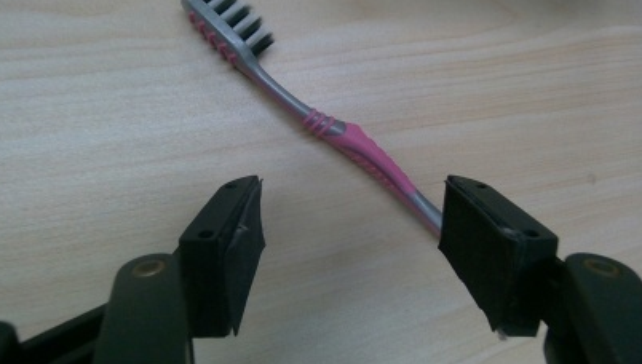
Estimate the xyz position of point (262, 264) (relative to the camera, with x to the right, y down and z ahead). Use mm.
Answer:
(-22, 31, 129)

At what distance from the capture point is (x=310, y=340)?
0.443 feet

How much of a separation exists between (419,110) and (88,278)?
0.139 metres

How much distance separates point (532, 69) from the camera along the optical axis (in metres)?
0.171

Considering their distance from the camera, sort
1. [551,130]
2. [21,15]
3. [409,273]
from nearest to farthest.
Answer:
1. [21,15]
2. [409,273]
3. [551,130]

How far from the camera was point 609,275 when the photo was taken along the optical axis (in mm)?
64

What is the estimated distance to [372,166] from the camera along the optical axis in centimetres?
13.4

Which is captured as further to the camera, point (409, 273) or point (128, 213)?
point (409, 273)

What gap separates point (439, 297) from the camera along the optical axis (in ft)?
0.503

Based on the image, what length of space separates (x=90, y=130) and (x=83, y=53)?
0.082ft

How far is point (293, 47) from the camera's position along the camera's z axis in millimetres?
133

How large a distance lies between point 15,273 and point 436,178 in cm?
15.6

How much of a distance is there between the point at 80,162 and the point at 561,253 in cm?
21.6

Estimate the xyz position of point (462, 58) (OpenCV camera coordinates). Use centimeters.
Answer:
(6.5, -5.7, 15.8)

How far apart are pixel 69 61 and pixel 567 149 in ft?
0.726

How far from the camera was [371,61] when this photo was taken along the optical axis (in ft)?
0.471

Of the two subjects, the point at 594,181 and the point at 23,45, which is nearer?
the point at 23,45

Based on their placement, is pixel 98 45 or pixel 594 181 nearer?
pixel 98 45

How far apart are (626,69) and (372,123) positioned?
164mm

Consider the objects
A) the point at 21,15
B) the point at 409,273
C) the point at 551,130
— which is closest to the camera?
the point at 21,15

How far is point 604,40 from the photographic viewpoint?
0.617 ft

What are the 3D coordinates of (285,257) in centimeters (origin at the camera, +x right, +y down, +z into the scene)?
(-1.4, 2.9, 13.2)

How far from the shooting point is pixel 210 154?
0.405 ft
